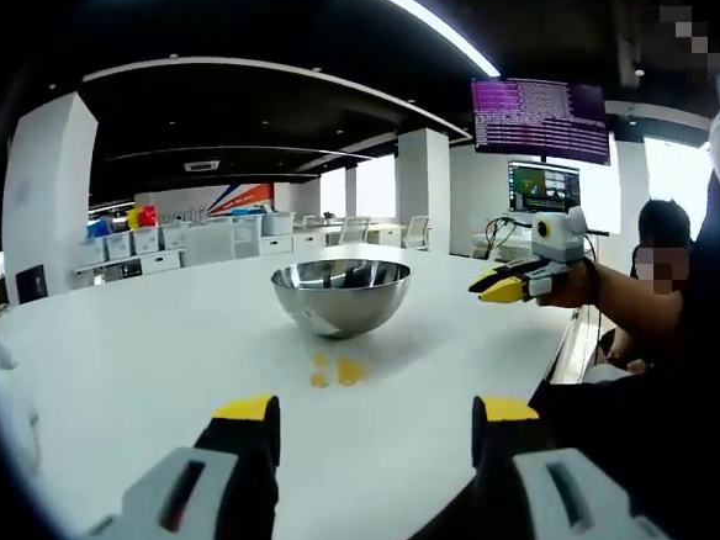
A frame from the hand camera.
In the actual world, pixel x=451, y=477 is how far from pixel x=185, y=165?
It's about 285.8 inches.

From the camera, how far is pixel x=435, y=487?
Its depth is about 4.9 inches.

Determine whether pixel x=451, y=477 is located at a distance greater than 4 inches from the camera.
Yep.

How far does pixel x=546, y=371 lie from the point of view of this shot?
Estimated at 9.2 inches.

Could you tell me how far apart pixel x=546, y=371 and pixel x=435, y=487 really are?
Close to 8.2 inches.

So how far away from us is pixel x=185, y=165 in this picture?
The camera is 201.2 inches from pixel x=185, y=165.

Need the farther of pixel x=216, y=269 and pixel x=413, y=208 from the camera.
Pixel x=413, y=208, I'd say.

